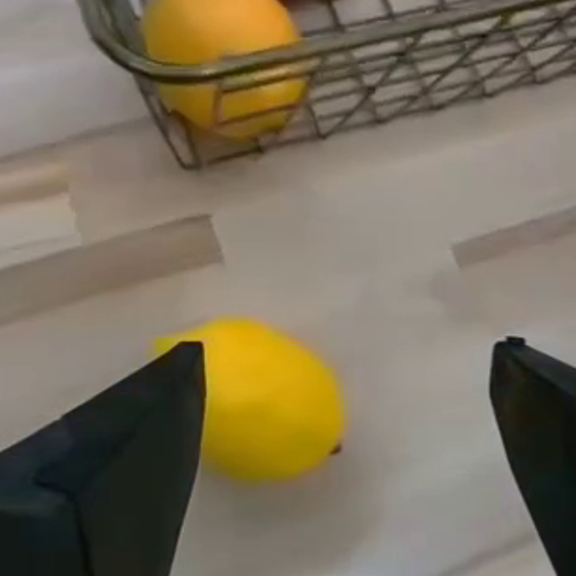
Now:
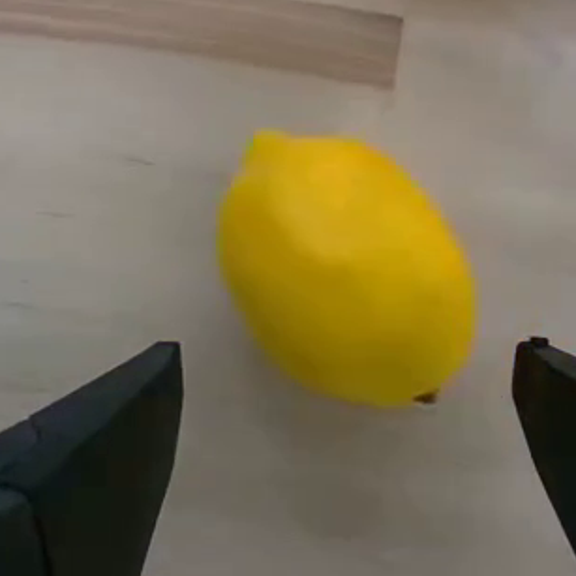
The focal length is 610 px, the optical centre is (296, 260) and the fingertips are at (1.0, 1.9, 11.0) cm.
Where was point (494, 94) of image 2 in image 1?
[288, 234]
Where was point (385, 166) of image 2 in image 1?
[243, 324]
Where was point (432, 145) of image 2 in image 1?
[264, 285]
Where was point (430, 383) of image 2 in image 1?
[334, 439]
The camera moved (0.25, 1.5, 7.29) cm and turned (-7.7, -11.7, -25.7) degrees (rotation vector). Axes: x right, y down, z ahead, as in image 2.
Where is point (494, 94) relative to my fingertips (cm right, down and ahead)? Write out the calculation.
Same point in image 1: (288, 234)
Lens distortion: small
Without the rotation = (288, 234) rotated by (7.7, 11.7, 25.7) degrees = (442, 179)
Shift in y = 179 - 94 = 85 px
Pixels from centre = 179 - 260 = -81 px
Depth = (focal length * move down - pixels from centre * move ahead) / shift = (610 * 1.5 - (-81) * 7.29) / 85 = (915 - (-590.49)) / 85 = 1505.49 / 85 = 17.7 cm
Right of the camera = (x - centre x) * depth / focal length = (494 - 296) * 17.7 / 610 = 5.7 cm
Down from the camera = (y - centre y) * depth / focal length = (94 - 260) * 17.7 / 610 = -4.8 cm
From the fingertips = (right, down, depth) - fingertips = (5.7, -4.8, 17.7) - (1.0, 1.9, 11.0) = (4.7, -6.7, 6.7) cm
Between the fingers? no
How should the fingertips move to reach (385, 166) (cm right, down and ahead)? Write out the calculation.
Same point in image 1: (243, 324)
Lens distortion: small
Without the rotation = (243, 324) rotated by (7.7, 11.7, 25.7) degrees = (360, 243)
Shift in y = 243 - 166 = 77 px
Pixels from centre = 243 - 260 = -17 px
Depth = (focal length * move down - pixels from centre * move ahead) / shift = (610 * 1.5 - (-17) * 7.29) / 77 = (915 - (-123.93)) / 77 = 1038.93 / 77 = 13.5 cm
Right of the camera = (x - centre x) * depth / focal length = (385 - 296) * 13.5 / 610 = 2.0 cm
Down from the camera = (y - centre y) * depth / focal length = (166 - 260) * 13.5 / 610 = -2.1 cm
From the fingertips = (right, down, depth) - fingertips = (2.0, -2.1, 13.5) - (1.0, 1.9, 11.0) = (1.0, -4.0, 2.5) cm
Between the fingers? no
